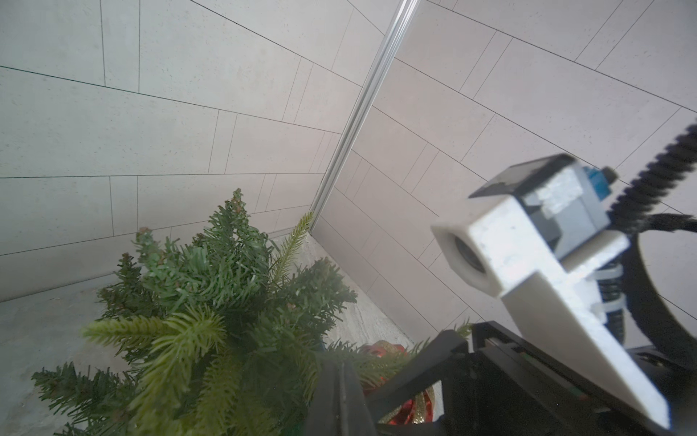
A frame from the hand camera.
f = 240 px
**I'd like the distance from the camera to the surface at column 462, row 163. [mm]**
Approx. 598 millimeters

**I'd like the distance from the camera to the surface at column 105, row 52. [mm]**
Approx. 303 millimeters

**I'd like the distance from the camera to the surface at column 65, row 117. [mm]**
Approx. 312 millimeters

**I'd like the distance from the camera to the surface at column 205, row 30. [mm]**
Approx. 358 millimeters

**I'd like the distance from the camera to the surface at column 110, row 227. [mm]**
Approx. 433 millimeters

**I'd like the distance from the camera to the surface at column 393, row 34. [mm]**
Approx. 603 millimeters

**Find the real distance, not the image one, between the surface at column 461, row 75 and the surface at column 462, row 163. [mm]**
Approx. 188 millimeters

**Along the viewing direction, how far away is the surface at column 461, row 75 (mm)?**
Approx. 565 millimeters

